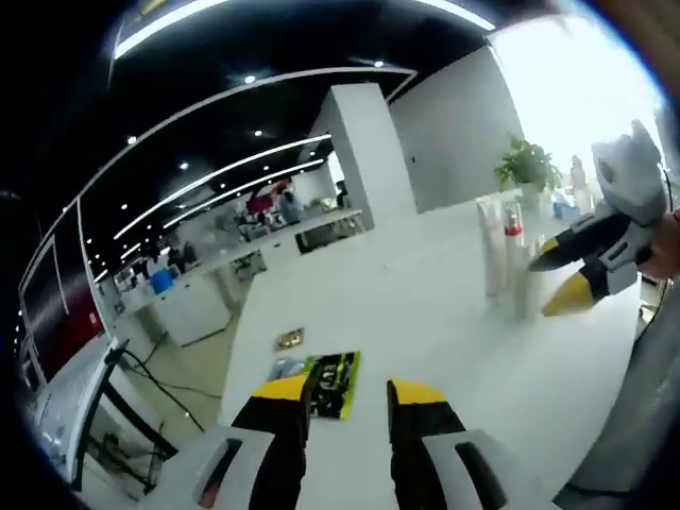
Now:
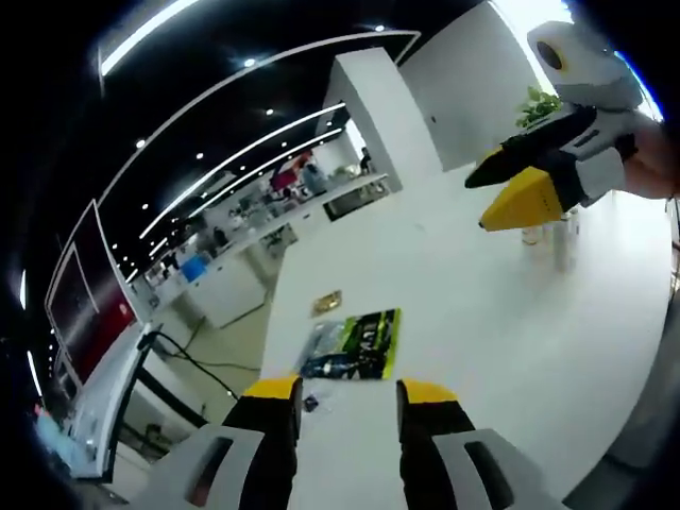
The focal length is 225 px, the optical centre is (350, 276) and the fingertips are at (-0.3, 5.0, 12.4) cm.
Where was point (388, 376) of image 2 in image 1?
[345, 416]
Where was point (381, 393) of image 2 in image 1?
[339, 432]
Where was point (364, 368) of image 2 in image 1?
[322, 407]
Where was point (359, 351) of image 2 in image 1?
[319, 390]
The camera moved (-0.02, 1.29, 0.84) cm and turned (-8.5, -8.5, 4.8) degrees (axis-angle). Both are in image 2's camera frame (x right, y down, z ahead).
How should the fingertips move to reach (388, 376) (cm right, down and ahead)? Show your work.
Match in image 1: (345, 416)
Lens distortion: too large to triangulate
Depth ≈ 24.2 cm
Right of the camera ≈ 4.4 cm
Down from the camera ≈ 11.7 cm
From the fingertips = (right, down, depth) - fingertips = (4.4, 11.7, 24.2) - (-0.3, 5.0, 12.4) = (4.7, 6.7, 11.8) cm
Between the fingers? no
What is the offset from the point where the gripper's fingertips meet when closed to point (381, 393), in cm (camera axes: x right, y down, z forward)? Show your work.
Match in image 1: (339, 432)
Lens distortion: too large to triangulate
Depth ≈ 22.7 cm
Right of the camera ≈ 3.6 cm
Down from the camera ≈ 13.2 cm
From the fingertips = (right, down, depth) - fingertips = (3.6, 13.2, 22.7) - (-0.3, 5.0, 12.4) = (3.9, 8.2, 10.3) cm
Between the fingers? no
